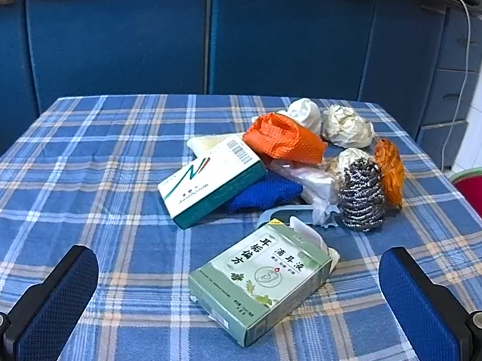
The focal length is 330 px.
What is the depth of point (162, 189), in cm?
27.8
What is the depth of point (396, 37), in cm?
84.1
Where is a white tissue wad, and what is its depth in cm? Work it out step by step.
Location: (344, 127)
Endpoints: (321, 126), (372, 126)
Size in pixels = 372 - 321 = 51 px
True size ~ 6.1 cm
Distance = focal length * true size / size in pixels = 330 * 6.1 / 51 = 39.5 cm
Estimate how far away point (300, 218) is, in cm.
27.4
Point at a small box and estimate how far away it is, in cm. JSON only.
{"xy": [253, 283], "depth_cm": 18.9}
